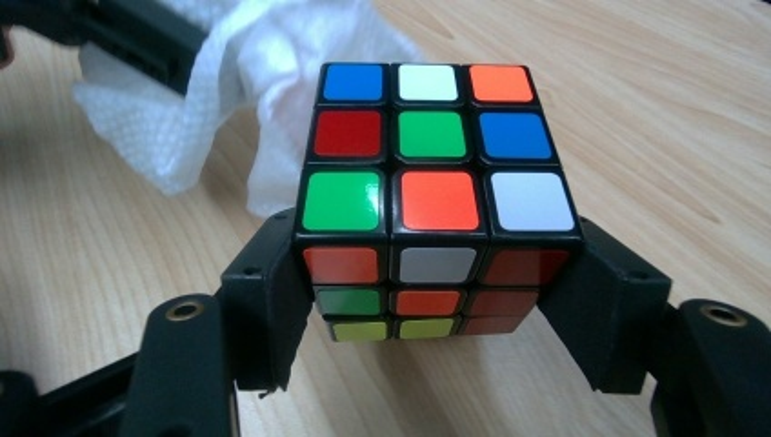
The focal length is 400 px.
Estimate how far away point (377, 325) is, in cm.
9.5
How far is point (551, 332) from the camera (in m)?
0.14
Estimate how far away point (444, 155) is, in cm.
7.7
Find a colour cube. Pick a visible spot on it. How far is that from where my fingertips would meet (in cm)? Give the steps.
Where the fingertips would meet: at (416, 241), depth ~ 11.2 cm
Colour cube: at (437, 226), depth ~ 6.7 cm
Forward = object depth - fingertip depth = 6.7 - 11.2 = -4.5 cm
Right of the fingertips ~ 0.0 cm
Down from the fingertips ~ -0.5 cm
Distance = sqrt(forward**2 + right**2 + down**2) = sqrt((-4.5)**2 + 0.0**2 + (-0.5)**2) = 4.5 cm
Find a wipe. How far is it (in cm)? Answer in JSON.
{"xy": [273, 39], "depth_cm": 11.1}
